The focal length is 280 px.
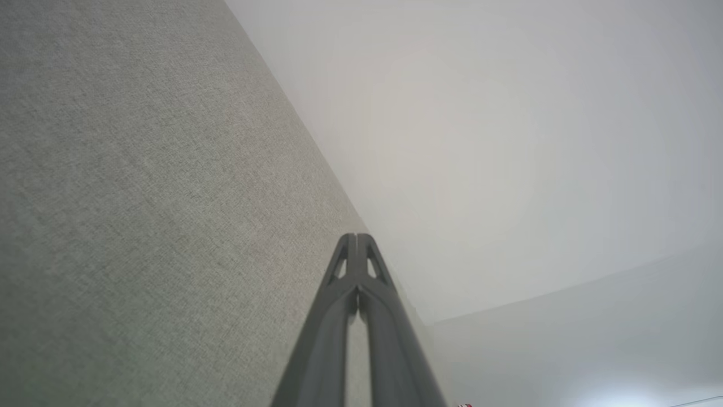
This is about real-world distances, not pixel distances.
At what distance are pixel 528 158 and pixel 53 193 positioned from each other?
69.9 cm

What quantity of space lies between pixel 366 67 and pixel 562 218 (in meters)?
0.572

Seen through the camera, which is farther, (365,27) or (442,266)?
(442,266)

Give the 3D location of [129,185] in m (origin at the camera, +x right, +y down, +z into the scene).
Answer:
(-0.135, -0.004, 0.156)

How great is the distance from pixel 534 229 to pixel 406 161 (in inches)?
14.53

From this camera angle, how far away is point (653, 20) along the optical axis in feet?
1.324

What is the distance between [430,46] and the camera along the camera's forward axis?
518 mm

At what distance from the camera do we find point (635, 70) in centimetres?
44.6

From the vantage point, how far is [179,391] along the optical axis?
141 mm

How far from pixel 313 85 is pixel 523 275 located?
0.738 metres

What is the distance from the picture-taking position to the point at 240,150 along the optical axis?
0.845 feet

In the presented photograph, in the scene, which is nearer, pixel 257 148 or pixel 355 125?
pixel 257 148

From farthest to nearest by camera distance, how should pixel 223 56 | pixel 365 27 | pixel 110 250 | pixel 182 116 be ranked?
pixel 365 27 > pixel 223 56 > pixel 182 116 > pixel 110 250

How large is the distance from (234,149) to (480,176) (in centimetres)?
54.7

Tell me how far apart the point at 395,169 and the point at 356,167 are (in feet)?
0.301

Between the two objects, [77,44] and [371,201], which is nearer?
[77,44]

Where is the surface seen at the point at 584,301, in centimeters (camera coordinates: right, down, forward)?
(58.1, 28.3, 69.6)

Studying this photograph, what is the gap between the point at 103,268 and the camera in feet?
0.432

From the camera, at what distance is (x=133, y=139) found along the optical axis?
0.168m

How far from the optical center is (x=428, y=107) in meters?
0.573

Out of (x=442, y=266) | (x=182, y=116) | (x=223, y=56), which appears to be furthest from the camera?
(x=442, y=266)

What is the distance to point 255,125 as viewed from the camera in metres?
0.299

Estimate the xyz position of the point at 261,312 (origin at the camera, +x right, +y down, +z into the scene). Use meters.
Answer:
(-0.074, 0.089, 0.202)
